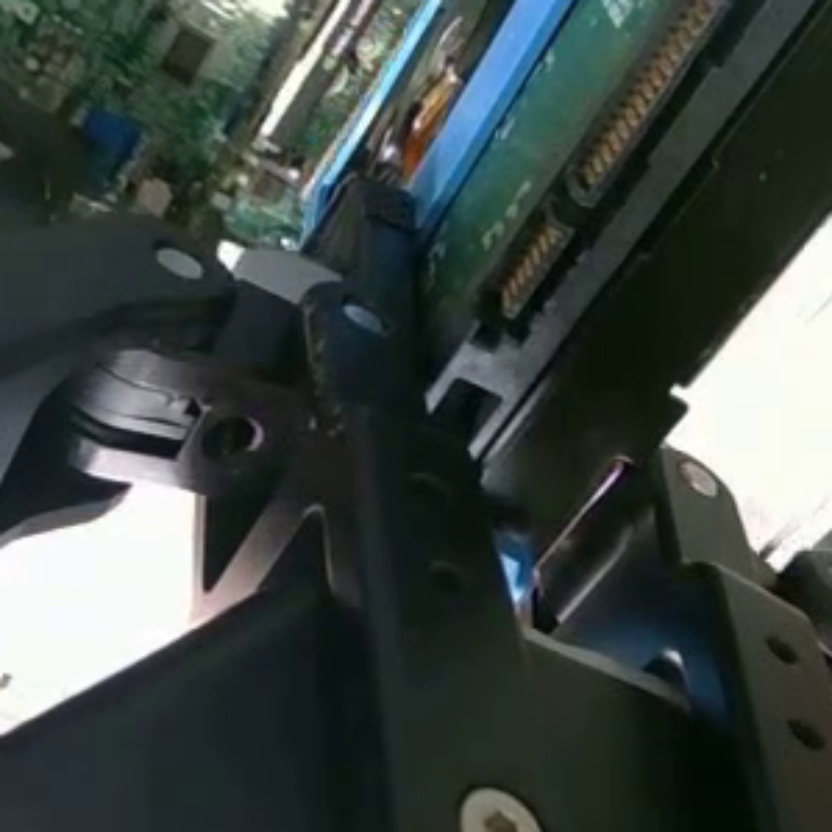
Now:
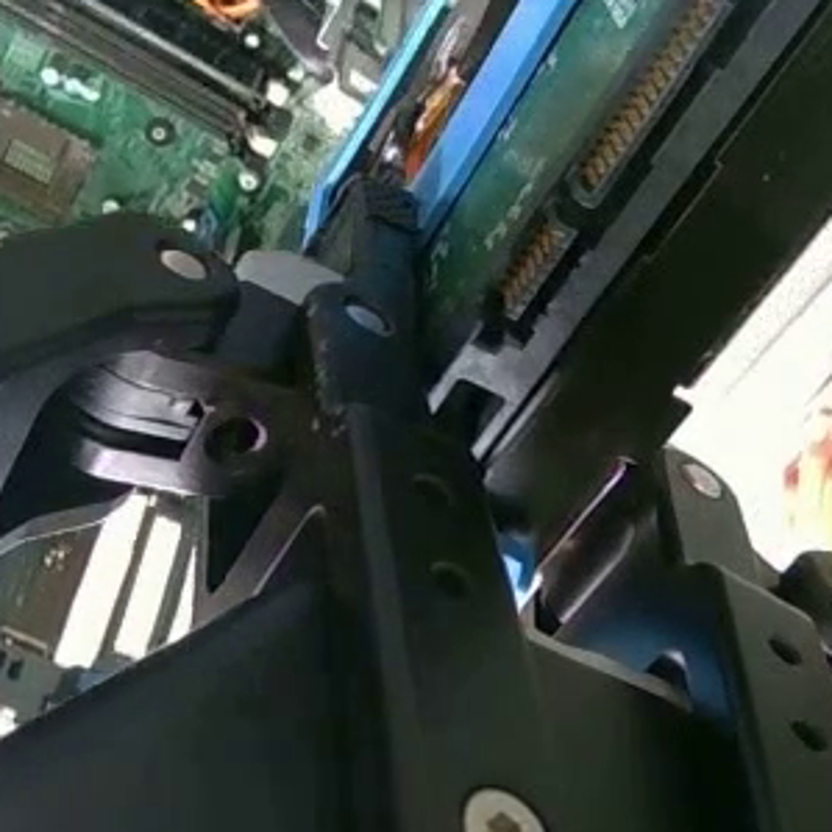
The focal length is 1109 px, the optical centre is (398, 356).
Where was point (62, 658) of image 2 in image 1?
hidden
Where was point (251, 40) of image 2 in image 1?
out of view
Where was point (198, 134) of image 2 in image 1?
out of view
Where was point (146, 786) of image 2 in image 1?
on the gripper
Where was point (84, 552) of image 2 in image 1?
hidden
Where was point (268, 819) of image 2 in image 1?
on the gripper
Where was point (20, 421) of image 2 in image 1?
on the gripper
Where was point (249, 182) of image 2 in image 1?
out of view
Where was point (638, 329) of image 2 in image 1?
moved
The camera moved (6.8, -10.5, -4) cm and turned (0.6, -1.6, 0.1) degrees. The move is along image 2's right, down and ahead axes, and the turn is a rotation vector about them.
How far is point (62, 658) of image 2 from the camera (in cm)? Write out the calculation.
Match in image 1: hidden, so can't triangulate
Estimated depth: about 41.6 cm
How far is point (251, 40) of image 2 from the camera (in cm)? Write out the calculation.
Match in image 1: out of view, so can't triangulate
Estimated depth: about 39.6 cm
